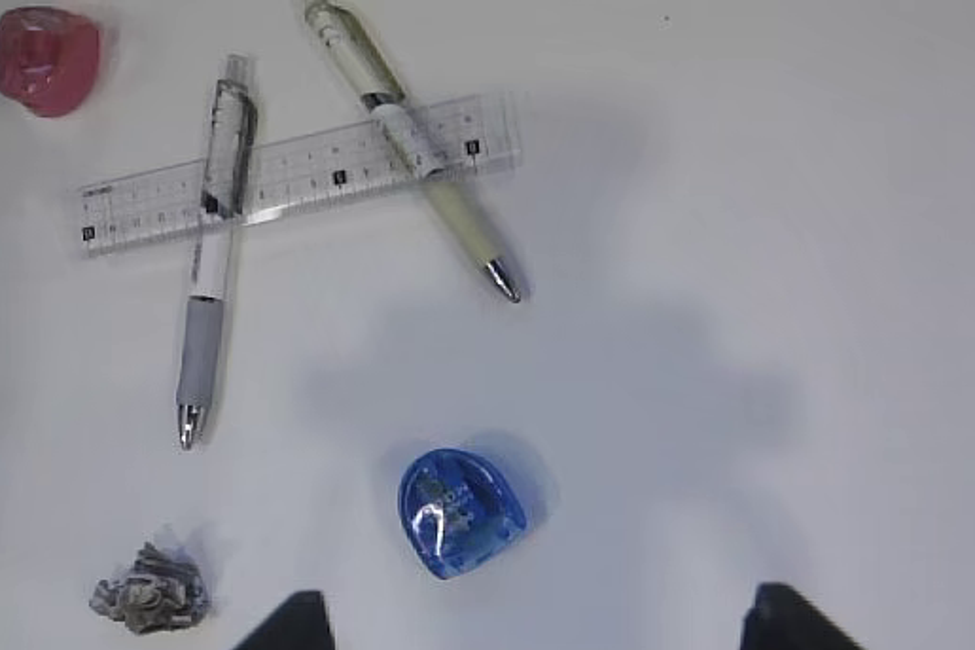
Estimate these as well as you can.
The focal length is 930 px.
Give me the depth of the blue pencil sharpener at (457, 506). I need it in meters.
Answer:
0.305m
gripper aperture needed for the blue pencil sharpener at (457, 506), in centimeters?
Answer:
3.8cm
